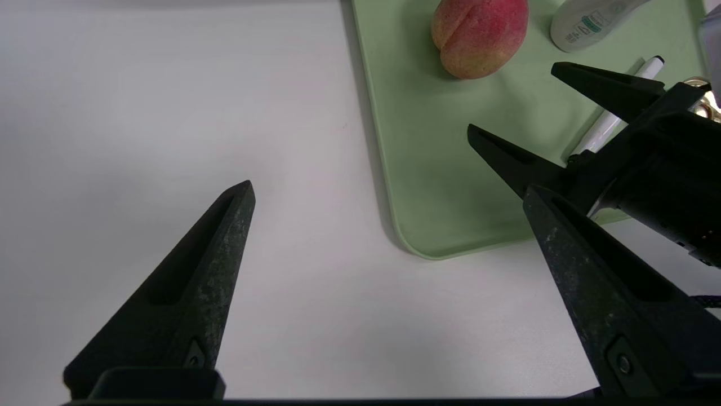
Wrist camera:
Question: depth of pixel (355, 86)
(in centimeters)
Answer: Maybe 30 centimeters.

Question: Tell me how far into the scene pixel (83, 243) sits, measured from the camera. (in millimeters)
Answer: Roughly 241 millimeters from the viewpoint.

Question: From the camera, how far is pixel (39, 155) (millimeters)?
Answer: Close to 241 millimeters.

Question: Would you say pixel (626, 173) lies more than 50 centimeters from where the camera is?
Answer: No.

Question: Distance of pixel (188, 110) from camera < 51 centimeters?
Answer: Yes.

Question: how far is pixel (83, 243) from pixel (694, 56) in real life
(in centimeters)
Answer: roughly 59 centimeters

